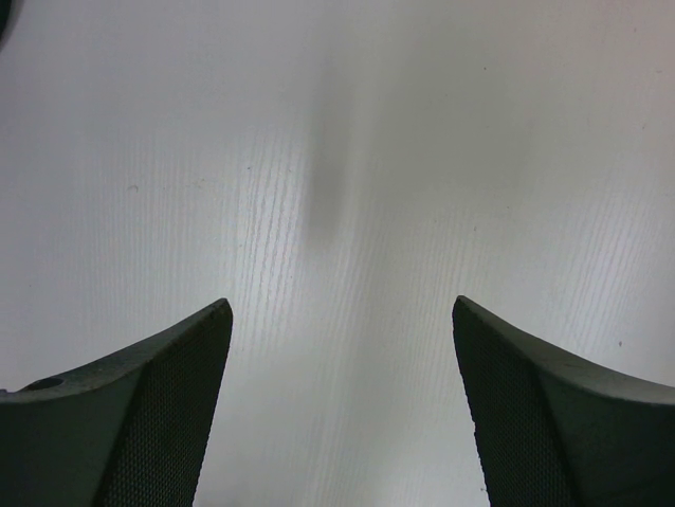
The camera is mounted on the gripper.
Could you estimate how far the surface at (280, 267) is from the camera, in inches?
Approx. 11.3in.
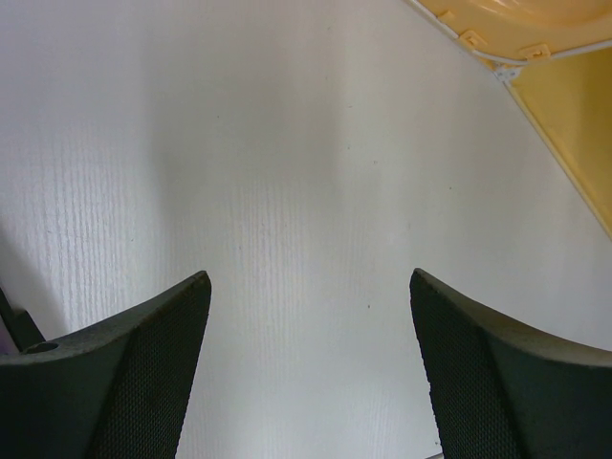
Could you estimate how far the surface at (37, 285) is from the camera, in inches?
Approx. 9.9in.
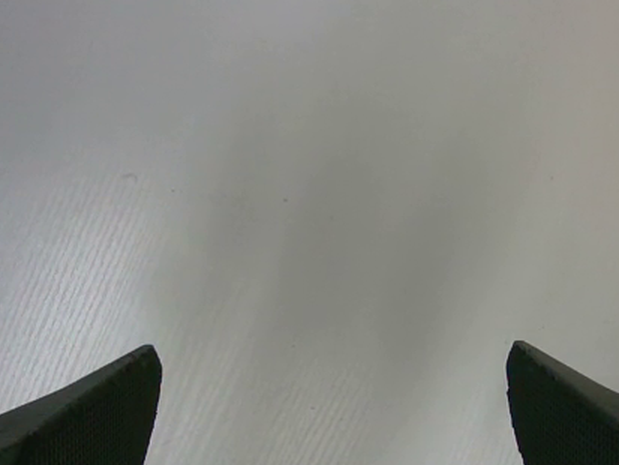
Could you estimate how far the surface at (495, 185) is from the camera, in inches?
Approx. 13.5in.
